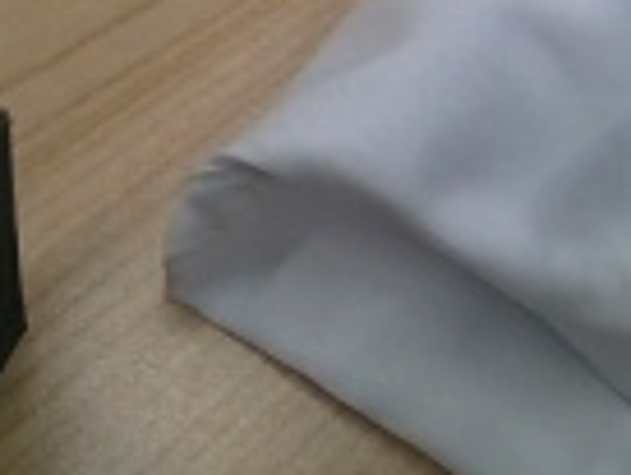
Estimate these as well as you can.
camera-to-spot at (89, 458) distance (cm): 10.5
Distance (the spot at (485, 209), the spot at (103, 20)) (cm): 5.6
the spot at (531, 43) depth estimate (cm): 11.6
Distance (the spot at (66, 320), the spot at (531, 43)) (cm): 6.2
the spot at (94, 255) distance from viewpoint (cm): 11.5
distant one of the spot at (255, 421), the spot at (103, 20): spot at (103, 20)
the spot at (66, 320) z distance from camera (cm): 11.1
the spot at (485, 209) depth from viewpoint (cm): 11.1
